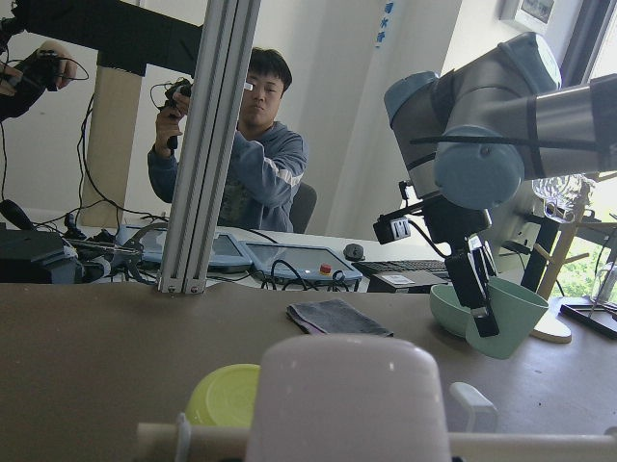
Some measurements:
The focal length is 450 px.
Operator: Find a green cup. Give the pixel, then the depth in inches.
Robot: (517, 323), 21.0 inches
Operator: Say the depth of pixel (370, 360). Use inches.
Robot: approx. 4.0 inches
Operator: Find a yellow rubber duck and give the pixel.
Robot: I'd need a view that shows the yellow rubber duck, and this one doesn't.
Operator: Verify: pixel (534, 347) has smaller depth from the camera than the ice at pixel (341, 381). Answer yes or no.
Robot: I can't spot any ice.
